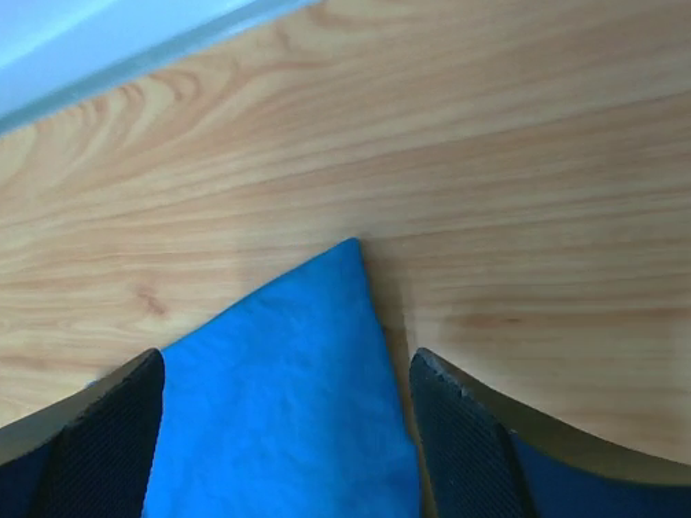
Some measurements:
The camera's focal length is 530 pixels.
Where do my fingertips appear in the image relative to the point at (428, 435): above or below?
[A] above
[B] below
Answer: A
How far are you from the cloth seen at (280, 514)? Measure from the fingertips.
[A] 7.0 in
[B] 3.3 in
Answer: B
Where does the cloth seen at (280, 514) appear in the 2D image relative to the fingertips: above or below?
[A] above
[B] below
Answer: B
